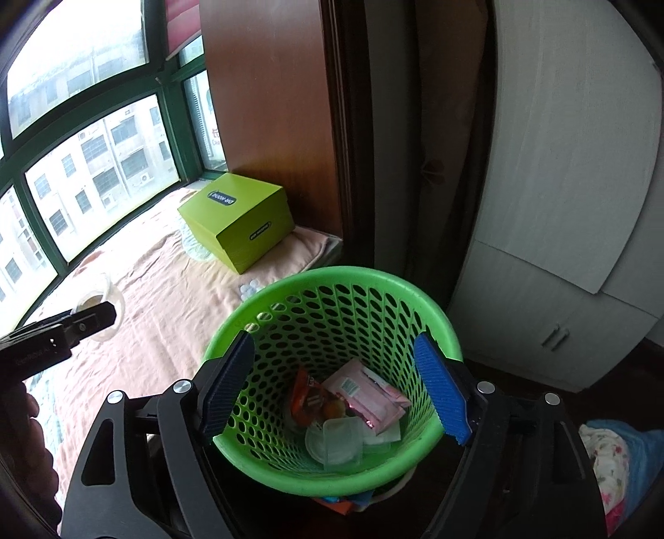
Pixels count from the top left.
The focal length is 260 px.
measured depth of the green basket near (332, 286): 0.343 m.
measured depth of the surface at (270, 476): 0.143 m.
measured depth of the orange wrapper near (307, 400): 0.343 m.
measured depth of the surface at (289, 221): 0.441 m.
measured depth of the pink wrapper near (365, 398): 0.348 m.
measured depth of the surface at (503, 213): 0.436 m.
